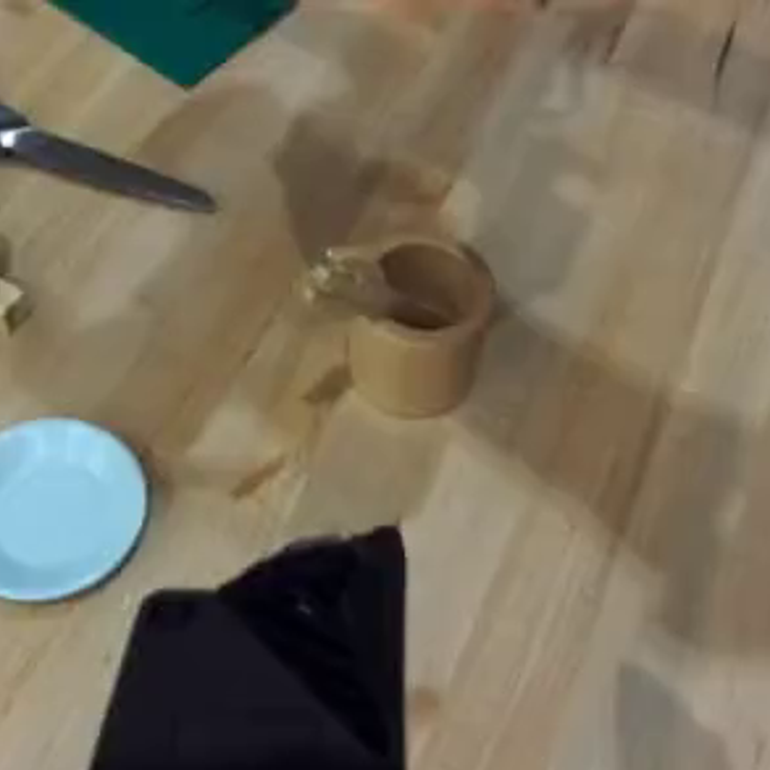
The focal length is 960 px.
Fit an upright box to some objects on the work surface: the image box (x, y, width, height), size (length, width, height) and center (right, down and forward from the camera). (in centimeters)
- brown wooden mug: [307, 237, 190, 181], [7.2, 5.9, 5.7], [0.6, -2.1, 41.0] cm

